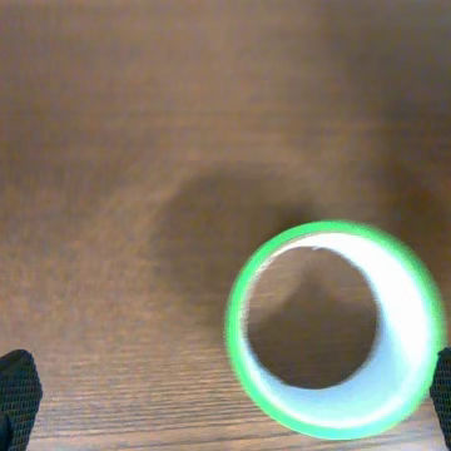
[INFO] planar gripper move to the tape roll seen at x=347, y=411: Right: 4.7 centimeters, down: 7.9 centimeters
